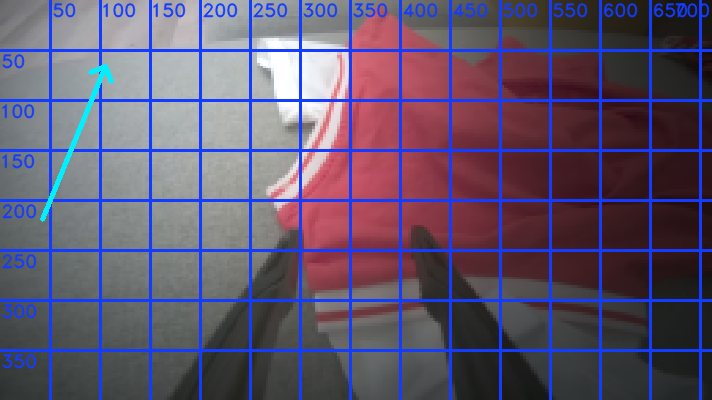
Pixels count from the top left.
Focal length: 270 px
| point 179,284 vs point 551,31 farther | Point 551,31 |
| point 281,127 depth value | 7.5 inches |
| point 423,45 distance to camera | 8.0 inches |
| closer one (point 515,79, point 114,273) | Point 114,273 |
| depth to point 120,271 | 5.1 inches |
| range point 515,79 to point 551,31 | 10.4 inches |
